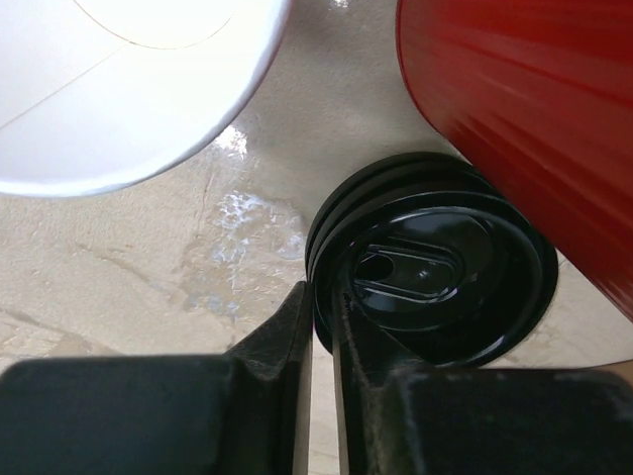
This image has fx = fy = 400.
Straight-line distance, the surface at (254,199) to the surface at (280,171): 1.7 centimetres.
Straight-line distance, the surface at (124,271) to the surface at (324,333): 10.3 centimetres.
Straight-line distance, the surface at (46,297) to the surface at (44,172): 15.8 centimetres.
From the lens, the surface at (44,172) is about 6.9 centimetres away.
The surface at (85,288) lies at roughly 19.4 centimetres from the camera.
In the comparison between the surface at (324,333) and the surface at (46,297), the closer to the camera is the surface at (324,333).
